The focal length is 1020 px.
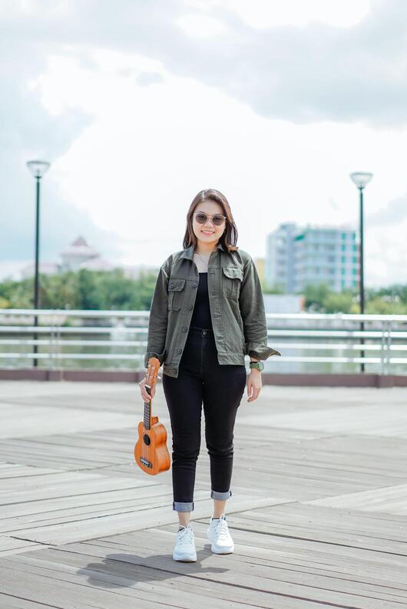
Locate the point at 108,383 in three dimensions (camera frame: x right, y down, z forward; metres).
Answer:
(-1.47, 1.22, 15.84)

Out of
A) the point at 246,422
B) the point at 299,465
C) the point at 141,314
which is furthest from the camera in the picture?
the point at 141,314

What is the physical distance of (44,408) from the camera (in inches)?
452

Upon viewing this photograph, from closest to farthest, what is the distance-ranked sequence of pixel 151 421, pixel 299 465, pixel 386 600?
pixel 386 600, pixel 151 421, pixel 299 465

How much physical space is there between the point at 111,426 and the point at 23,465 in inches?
99.2

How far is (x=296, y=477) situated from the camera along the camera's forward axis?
663 cm

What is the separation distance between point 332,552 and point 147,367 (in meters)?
1.17

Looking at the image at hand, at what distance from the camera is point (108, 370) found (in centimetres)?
1599

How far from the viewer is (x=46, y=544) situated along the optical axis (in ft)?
15.1

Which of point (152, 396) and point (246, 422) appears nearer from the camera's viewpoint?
point (152, 396)

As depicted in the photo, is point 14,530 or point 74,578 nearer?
point 74,578

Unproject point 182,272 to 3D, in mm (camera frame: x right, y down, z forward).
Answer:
(-92, -138, 4426)

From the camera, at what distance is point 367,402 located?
42.0 ft

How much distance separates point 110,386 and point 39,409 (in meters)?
3.74

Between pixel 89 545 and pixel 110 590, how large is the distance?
30.7 inches

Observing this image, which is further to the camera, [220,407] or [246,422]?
[246,422]

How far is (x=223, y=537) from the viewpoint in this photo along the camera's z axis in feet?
14.7

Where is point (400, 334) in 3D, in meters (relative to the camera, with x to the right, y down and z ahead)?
(2.67, 0.40, 13.77)

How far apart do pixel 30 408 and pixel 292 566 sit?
759 cm

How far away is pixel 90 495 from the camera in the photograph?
590cm

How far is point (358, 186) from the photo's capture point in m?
19.5

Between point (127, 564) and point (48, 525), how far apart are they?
0.89 meters

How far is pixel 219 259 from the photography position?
4.44 metres
